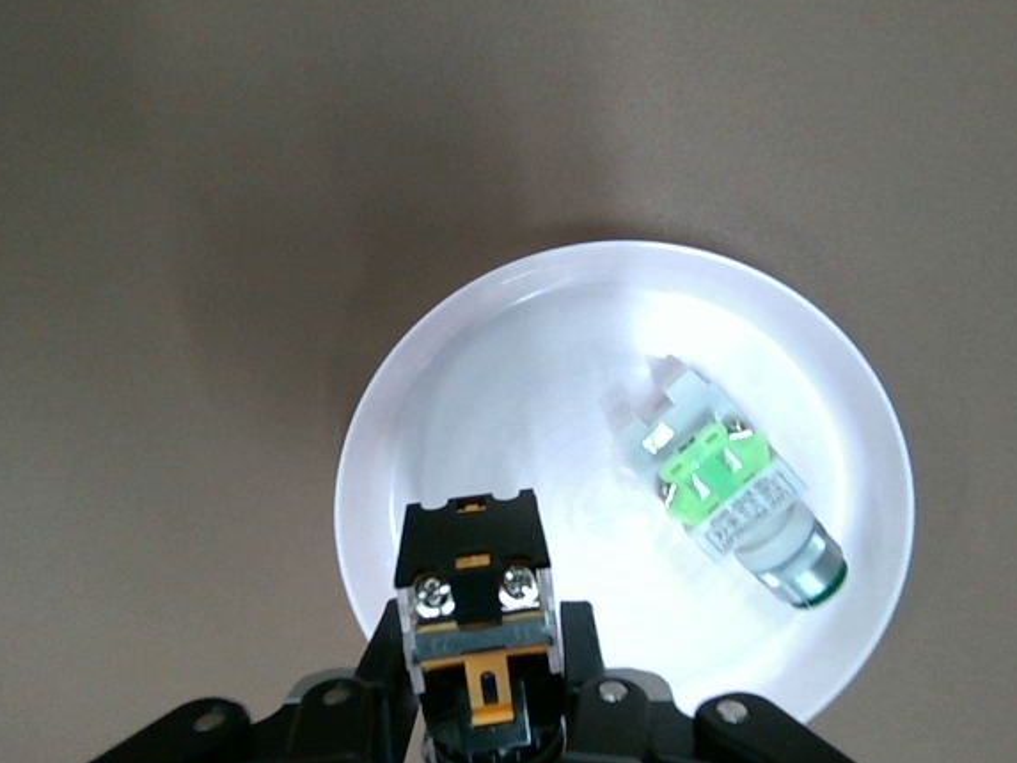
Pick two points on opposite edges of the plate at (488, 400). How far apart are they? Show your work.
Real size ≈ 17.9 cm
Edges: (361, 400), (912, 533)
Size in the image = √((912 - 361)² + (533 - 400)²) = 567 px
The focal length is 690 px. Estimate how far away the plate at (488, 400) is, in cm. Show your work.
Distance = focal length × real size / size in the image = 690 × 17.9 / 567 = 21.8 cm
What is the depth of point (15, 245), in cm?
22.6
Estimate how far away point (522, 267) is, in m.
0.206
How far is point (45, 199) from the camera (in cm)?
22.3
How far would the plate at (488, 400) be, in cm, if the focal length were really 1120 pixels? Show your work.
Distance = focal length × real size / size in the image = 1120 × 17.9 / 567 = 35.4 cm
